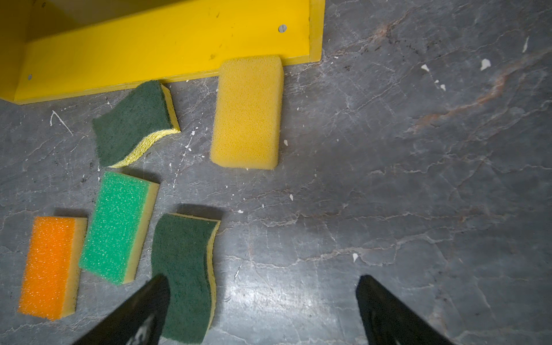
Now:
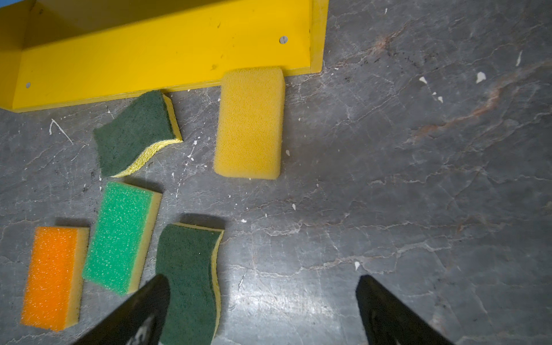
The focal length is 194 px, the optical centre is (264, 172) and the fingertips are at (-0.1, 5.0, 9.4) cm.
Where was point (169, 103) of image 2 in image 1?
[167, 94]
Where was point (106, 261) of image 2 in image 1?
[103, 251]
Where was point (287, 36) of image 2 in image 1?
[286, 25]
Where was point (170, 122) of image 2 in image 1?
[168, 111]
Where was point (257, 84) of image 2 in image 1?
[255, 72]
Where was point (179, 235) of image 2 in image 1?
[174, 224]
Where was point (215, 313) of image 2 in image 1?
[210, 304]
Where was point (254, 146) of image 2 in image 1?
[251, 135]
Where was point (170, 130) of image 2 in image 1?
[168, 119]
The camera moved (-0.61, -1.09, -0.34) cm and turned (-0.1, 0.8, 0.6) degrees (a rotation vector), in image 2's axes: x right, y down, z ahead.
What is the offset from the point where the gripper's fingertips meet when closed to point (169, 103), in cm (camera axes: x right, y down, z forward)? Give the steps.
In image 1: (167, 94)
Lens distortion: small
Without the rotation = (167, 94) rotated by (0.1, -0.8, -0.6) degrees = (163, 94)
Parallax in y = 94 - 103 = -9 px, too small to triangulate
Estimated depth ≈ 25.4 cm
Right of the camera ≈ -12.4 cm
Down from the camera ≈ -8.4 cm
Offset = (right, down, depth) - fingertips = (-12.4, -8.4, 25.4) - (-0.1, 5.0, 9.4) = (-12.3, -13.4, 16.0) cm
Between the fingers? no
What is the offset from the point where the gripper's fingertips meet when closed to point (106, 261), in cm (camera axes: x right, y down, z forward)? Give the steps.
In image 1: (103, 251)
Lens distortion: small
Without the rotation = (103, 251) rotated by (0.1, -0.8, -0.6) degrees = (99, 253)
Parallax in y = 253 - 261 = -8 px, too small to triangulate
Estimated depth ≈ 23.1 cm
Right of the camera ≈ -18.8 cm
Down from the camera ≈ 10.0 cm
Offset = (right, down, depth) - fingertips = (-18.8, 10.0, 23.1) - (-0.1, 5.0, 9.4) = (-18.7, 5.0, 13.7) cm
Between the fingers? no
